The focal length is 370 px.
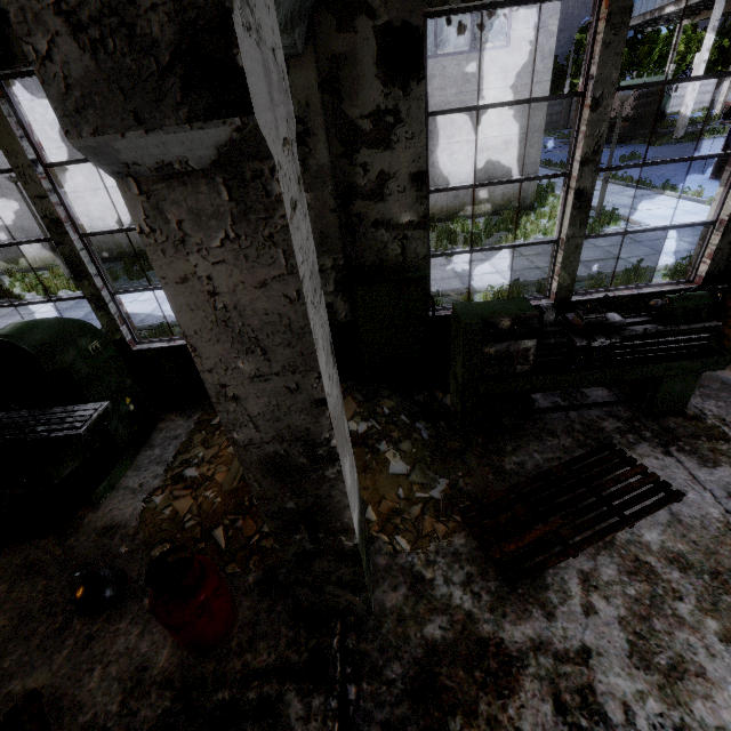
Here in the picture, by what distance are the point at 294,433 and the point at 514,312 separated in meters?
2.84

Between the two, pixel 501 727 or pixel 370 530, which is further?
pixel 370 530

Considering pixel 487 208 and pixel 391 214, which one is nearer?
pixel 391 214

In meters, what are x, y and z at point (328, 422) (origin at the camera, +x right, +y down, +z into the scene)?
(-0.19, 0.28, 1.84)

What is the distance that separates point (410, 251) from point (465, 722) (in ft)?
14.5

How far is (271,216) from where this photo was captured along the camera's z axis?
1.30 m

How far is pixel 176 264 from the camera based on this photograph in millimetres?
1387

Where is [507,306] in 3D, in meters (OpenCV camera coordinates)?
(1.52, -0.63, 3.91)

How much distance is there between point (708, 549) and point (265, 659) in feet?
12.5

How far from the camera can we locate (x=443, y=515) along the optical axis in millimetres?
3668

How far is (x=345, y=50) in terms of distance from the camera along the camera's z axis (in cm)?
356

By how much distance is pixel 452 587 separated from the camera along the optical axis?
10.2 ft

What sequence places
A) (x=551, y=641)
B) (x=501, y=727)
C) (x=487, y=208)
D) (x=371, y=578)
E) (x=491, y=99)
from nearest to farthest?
1. (x=501, y=727)
2. (x=551, y=641)
3. (x=371, y=578)
4. (x=491, y=99)
5. (x=487, y=208)

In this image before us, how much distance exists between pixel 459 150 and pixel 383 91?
34.7 ft

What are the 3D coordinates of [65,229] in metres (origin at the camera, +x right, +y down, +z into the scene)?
(-3.60, -1.64, 4.39)

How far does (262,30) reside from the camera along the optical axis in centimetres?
122

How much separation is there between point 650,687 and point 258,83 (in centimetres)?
399

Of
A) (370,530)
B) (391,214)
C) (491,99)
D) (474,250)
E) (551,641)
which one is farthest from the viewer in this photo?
(491,99)

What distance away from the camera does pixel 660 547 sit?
3193mm

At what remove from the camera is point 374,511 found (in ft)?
12.2

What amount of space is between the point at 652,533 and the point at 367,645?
270cm

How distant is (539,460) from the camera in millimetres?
4105

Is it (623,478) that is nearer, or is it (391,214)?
(623,478)
